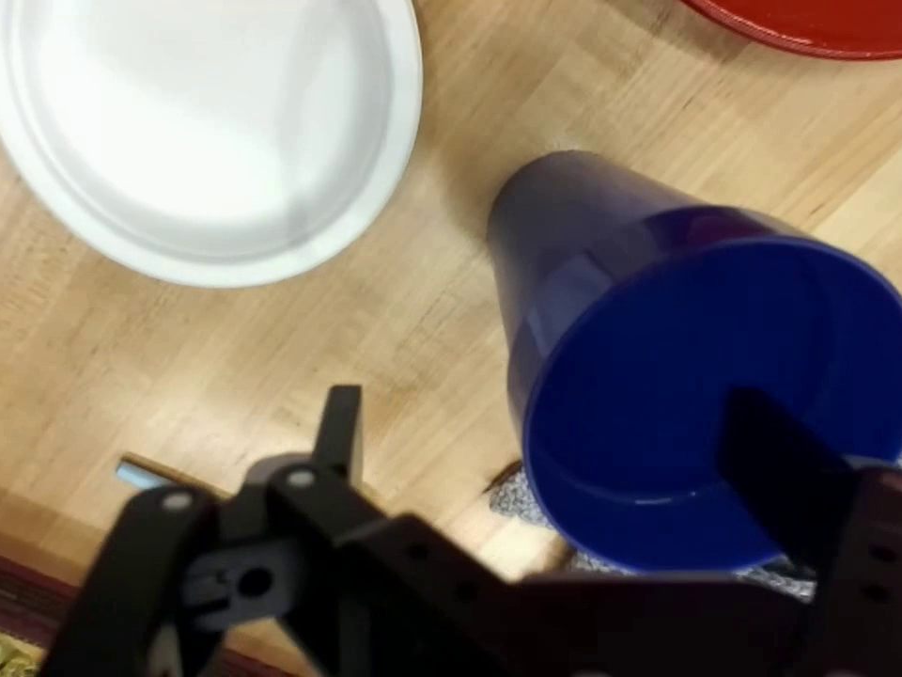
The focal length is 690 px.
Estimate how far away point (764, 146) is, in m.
0.276
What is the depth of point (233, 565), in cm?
10.9
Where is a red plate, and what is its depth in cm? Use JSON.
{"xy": [836, 29], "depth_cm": 23.7}
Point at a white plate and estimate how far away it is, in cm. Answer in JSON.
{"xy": [206, 118], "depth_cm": 25.7}
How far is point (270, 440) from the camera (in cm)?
33.1
